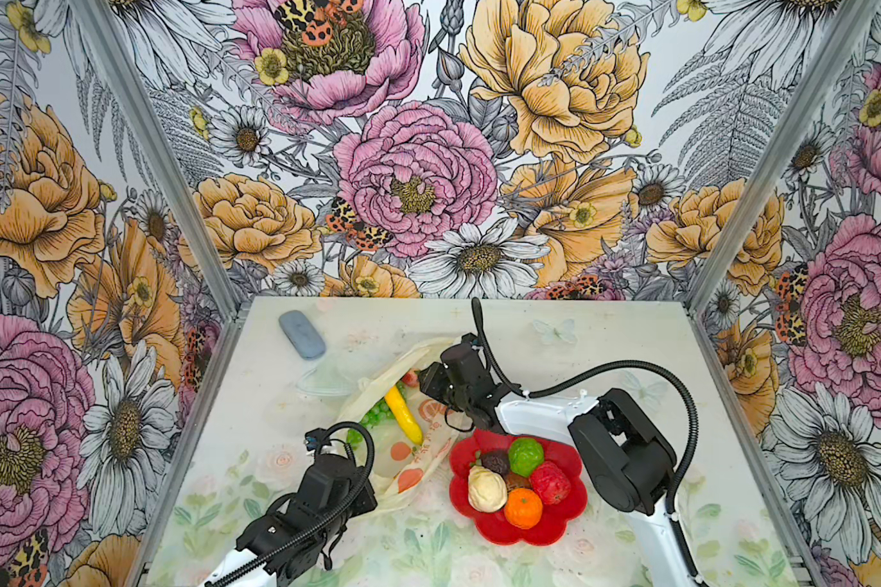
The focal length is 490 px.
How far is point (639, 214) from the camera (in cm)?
108.6
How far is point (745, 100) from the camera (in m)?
0.901
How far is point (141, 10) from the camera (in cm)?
78.4
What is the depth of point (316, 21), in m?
0.803
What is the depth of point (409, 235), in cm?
112.4
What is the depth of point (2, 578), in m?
0.624
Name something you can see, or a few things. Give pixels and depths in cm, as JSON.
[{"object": "blue-grey eraser block", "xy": [300, 333], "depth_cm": 113.6}]
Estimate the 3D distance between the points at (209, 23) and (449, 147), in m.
0.451
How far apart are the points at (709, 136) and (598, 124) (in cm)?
22.4
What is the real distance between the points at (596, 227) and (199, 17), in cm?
84.9
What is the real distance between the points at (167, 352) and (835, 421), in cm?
126.3
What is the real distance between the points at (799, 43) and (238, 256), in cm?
117.9
